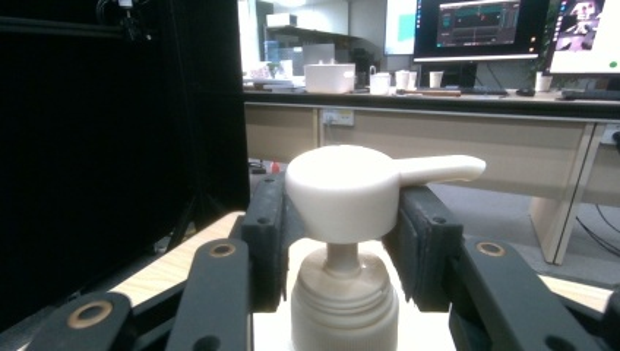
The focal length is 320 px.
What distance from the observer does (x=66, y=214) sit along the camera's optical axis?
3.588 ft

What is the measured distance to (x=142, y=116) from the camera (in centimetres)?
130.1

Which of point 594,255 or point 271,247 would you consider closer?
point 271,247

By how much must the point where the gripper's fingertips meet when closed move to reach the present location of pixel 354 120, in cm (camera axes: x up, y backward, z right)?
(28.9, -153.3, 22.5)

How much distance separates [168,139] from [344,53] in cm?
398.2

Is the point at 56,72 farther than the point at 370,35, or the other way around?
the point at 370,35

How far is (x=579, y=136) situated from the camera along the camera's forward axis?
1245mm

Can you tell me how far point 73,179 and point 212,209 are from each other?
0.61 metres

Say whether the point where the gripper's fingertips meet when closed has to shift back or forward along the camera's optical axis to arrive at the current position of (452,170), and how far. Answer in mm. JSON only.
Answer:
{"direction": "back", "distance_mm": 25}

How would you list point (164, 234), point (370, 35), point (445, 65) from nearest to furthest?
1. point (164, 234)
2. point (445, 65)
3. point (370, 35)

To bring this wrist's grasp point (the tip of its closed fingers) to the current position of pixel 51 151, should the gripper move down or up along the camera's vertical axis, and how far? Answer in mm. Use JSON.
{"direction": "up", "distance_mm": 84}

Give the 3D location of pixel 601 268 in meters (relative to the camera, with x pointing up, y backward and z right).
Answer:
(-0.438, -1.484, 1.373)

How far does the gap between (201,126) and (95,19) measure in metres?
0.53

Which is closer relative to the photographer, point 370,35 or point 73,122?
point 73,122

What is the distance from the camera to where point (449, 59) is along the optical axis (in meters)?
1.71

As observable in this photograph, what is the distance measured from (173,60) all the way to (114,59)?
0.20 m

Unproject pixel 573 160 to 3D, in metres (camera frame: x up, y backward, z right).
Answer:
(0.061, -1.282, 1.076)

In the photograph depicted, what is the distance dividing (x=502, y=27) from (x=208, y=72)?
1.44 metres

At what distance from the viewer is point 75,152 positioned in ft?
3.58

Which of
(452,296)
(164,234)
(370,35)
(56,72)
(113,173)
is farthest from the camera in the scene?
(370,35)

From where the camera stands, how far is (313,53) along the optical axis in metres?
4.97

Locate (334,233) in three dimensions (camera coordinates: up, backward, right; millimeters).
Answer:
(-14, -78, 6)

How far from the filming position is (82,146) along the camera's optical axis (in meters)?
1.11

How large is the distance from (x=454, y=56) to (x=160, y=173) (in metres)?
1.60

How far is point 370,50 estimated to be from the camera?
4.62 meters

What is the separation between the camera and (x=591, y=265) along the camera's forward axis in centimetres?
150.6

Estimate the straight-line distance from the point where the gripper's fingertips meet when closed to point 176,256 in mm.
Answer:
487
